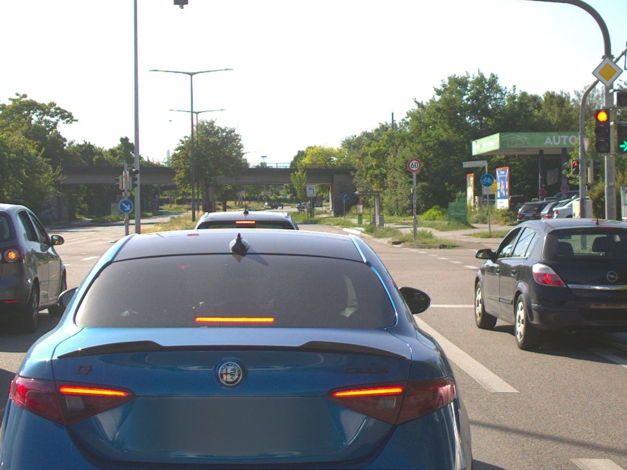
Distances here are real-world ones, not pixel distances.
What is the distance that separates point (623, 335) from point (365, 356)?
32.2 ft

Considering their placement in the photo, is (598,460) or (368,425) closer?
(368,425)

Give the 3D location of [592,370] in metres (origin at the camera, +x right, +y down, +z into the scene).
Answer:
(2.71, 1.31, 13.11)

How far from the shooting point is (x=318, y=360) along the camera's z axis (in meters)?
4.57

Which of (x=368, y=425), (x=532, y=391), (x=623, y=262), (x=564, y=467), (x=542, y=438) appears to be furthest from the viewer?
(x=623, y=262)

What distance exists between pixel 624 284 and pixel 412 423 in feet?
32.4

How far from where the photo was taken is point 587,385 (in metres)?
11.9

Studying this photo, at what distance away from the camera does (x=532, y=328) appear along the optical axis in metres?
14.6

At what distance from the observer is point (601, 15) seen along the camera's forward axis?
24.6 metres

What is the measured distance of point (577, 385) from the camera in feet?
39.1

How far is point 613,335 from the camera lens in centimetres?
1411

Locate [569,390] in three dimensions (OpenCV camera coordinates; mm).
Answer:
(2205, 1328, 11589)

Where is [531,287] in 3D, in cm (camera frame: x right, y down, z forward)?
(232, 56, 1432)

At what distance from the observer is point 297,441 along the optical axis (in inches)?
181

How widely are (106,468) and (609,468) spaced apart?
4326 mm

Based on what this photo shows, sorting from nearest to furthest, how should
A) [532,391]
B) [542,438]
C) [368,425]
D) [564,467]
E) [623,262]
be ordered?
[368,425], [564,467], [542,438], [532,391], [623,262]

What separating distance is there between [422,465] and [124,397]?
105 cm

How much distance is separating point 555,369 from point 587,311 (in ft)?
3.93

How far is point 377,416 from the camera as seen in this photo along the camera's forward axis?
4.68 m

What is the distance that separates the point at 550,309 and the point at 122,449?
1026cm

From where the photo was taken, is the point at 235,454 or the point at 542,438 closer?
the point at 235,454

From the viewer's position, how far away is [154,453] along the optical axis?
15.1ft
